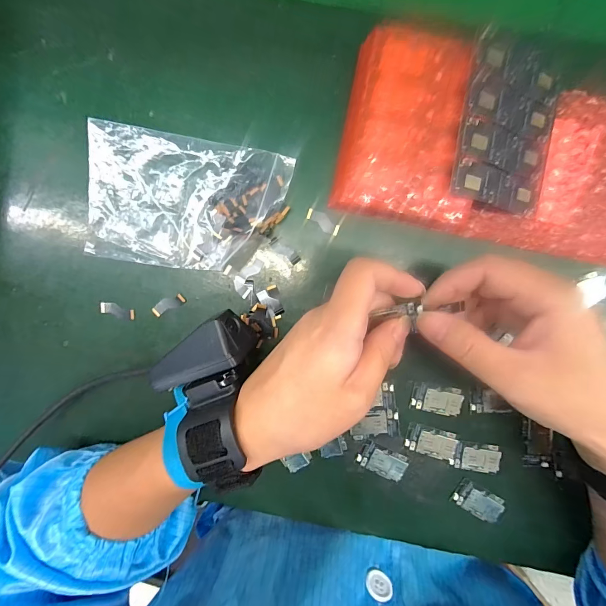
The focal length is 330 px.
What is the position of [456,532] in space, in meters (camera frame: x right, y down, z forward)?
(0.124, 0.186, 0.267)

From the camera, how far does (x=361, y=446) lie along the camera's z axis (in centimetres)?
26.2

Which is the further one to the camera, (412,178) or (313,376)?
(412,178)

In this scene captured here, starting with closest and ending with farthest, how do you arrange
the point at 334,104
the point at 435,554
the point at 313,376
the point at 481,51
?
the point at 313,376 < the point at 481,51 < the point at 334,104 < the point at 435,554

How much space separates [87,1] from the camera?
0.242 metres

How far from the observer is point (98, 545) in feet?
0.683

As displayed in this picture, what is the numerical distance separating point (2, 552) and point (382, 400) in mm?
256

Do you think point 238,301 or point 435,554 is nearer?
point 238,301

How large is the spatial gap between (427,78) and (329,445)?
0.270m

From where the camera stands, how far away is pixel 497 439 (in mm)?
259

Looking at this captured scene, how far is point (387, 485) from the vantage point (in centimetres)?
26.3

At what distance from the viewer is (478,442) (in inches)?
10.21

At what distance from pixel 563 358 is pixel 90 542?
0.292 metres

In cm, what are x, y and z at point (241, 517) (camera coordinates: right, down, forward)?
(-5.6, 19.7, 30.4)

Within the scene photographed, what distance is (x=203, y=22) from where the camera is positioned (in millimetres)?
242

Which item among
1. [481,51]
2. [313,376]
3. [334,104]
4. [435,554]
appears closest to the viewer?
[313,376]

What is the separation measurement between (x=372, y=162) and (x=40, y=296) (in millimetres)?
273

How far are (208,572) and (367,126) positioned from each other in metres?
0.336

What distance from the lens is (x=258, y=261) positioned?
0.256 meters

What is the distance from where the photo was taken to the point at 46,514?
20.8 cm

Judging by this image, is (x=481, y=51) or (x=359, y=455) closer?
(x=481, y=51)

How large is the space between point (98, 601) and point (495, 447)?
0.294 meters

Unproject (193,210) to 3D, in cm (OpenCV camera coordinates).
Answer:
(-8.2, -6.9, 24.9)
